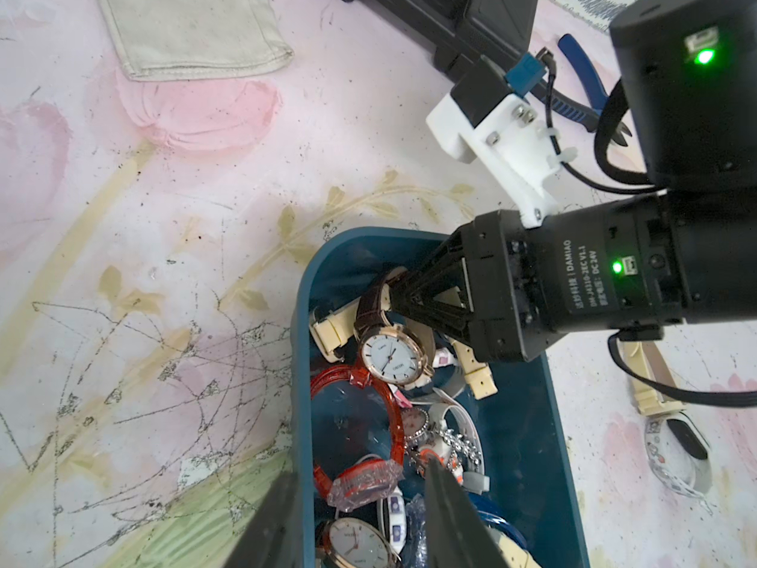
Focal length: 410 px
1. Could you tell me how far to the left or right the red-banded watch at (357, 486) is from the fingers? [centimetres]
0.3 cm to the left
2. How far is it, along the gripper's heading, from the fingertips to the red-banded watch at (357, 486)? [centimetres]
Approx. 7.7 cm
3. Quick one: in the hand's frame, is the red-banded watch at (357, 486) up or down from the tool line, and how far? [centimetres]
10.3 cm down
